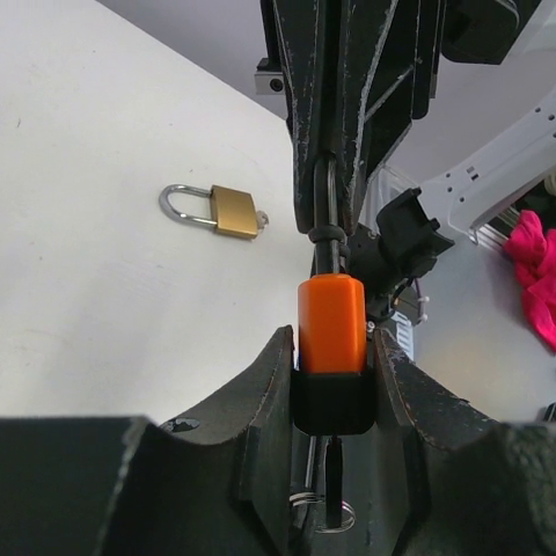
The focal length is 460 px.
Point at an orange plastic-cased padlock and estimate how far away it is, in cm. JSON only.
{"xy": [333, 348], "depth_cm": 12.1}
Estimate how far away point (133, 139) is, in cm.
52.4
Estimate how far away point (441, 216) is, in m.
0.506
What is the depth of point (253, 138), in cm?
65.7
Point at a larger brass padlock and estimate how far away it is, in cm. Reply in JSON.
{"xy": [235, 219], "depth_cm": 53.4}
